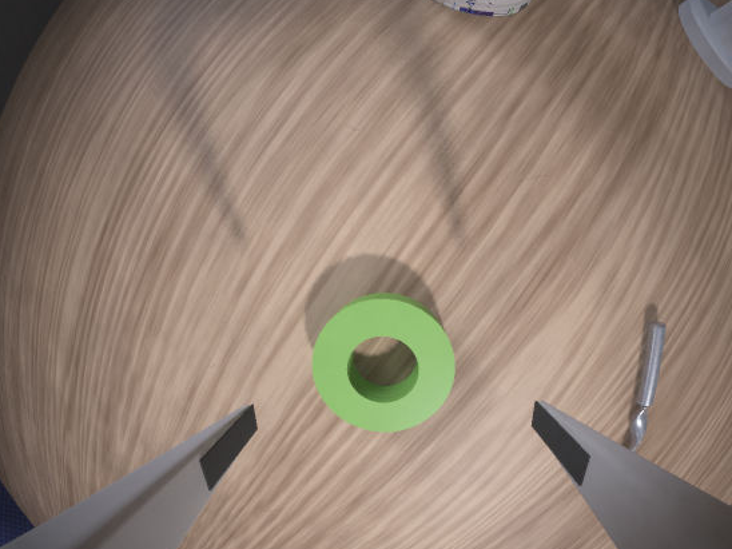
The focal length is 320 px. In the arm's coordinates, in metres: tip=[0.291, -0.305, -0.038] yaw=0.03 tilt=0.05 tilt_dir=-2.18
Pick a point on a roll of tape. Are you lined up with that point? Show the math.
Roll of tape: at (377, 398)
Where the gripper would land: (397, 359)
Error right in the picture: about -0.009 m
Error up in the picture: about -0.014 m
Picture right, in the arm's axes = (cos(yaw), sin(yaw)) = (cos(0.03), sin(0.03)) = (1.000, 0.030)
Picture up, in the arm's axes = (-sin(yaw), cos(yaw)) = (-0.030, 1.000)
Move = error right * picture right + error up * picture up = -0.009 * (1.000, 0.030) + (-0.014) * (-0.030, 1.000) = (-0.009, -0.014) m
New position = tip + move = (0.291, -0.305) + (-0.009, -0.014) = (0.282, -0.319) m
Distance to move = sqrt((-0.009)^2 + (-0.014)^2) = 0.017 m
Lined up (within 0.02 m)? 0.017 < 0.02, so yes
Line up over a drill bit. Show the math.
Drill bit: at (648, 381)
Where the gripper would land: (397, 359)
Error right in the picture: about 0.153 m
Error up in the picture: about -0.018 m
Picture right, in the arm's axes = (cos(yaw), sin(yaw)) = (cos(0.03), sin(0.03)) = (1.000, 0.030)
Picture up, in the arm's axes = (-sin(yaw), cos(yaw)) = (-0.030, 1.000)
Move = error right * picture right + error up * picture up = 0.153 * (1.000, 0.030) + (-0.018) * (-0.030, 1.000) = (0.154, -0.013) m
New position = tip + move = (0.291, -0.305) + (0.154, -0.013) = (0.445, -0.318) m
Distance to move = sqrt(0.154^2 + (-0.013)^2) = 0.155 m
Lined up before moving (within 0.02 m)? 0.155 >= 0.02, so no
